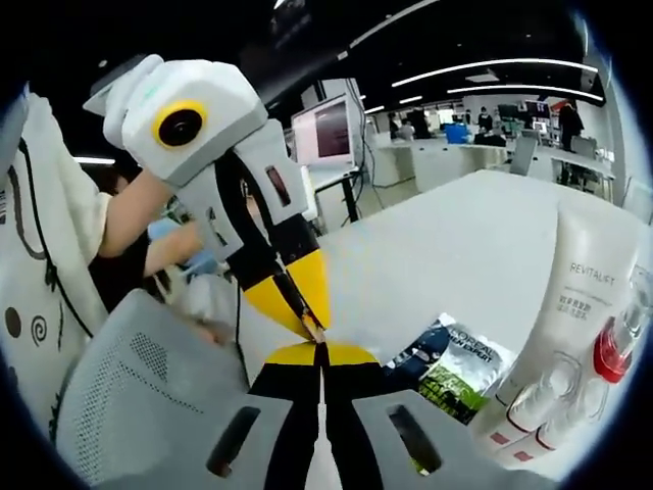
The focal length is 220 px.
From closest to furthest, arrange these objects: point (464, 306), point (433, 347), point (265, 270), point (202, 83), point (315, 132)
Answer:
point (202, 83)
point (265, 270)
point (433, 347)
point (464, 306)
point (315, 132)

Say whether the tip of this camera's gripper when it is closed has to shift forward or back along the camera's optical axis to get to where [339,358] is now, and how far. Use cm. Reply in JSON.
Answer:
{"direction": "back", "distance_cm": 4.1}

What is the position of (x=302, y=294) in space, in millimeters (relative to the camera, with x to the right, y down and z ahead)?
(-11, 27, 118)

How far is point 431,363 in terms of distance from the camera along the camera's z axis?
182mm

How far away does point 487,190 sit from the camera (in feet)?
1.880

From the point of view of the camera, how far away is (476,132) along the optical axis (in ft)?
6.212

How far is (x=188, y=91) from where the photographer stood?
60mm

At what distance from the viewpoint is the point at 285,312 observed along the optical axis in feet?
0.378

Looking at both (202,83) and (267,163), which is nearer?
(202,83)

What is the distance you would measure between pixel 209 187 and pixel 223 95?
0.059 m

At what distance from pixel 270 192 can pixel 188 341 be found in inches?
8.55

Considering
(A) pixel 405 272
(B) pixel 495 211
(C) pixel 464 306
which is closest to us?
(C) pixel 464 306

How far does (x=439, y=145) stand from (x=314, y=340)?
2897 millimetres

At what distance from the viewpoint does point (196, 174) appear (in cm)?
11.5

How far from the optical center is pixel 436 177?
7.872 ft

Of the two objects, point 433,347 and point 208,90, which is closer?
point 208,90

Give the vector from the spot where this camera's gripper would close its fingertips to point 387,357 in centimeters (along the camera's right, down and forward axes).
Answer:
(6.1, 7.0, 8.5)

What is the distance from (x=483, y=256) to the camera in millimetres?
305

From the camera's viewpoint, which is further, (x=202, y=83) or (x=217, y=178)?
(x=217, y=178)

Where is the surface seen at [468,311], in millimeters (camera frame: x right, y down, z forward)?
(189, 85, 225)

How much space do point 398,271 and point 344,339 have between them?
0.519 ft

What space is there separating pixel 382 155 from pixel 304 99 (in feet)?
6.386

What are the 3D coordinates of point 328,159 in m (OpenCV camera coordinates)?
(0.017, -0.288, 0.680)

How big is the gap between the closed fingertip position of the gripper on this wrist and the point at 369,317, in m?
0.163

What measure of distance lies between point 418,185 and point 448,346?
299.2 centimetres

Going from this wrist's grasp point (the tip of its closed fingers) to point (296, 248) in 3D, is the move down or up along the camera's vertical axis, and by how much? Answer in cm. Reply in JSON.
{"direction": "up", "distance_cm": 5.4}

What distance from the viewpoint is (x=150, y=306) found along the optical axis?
0.586 ft
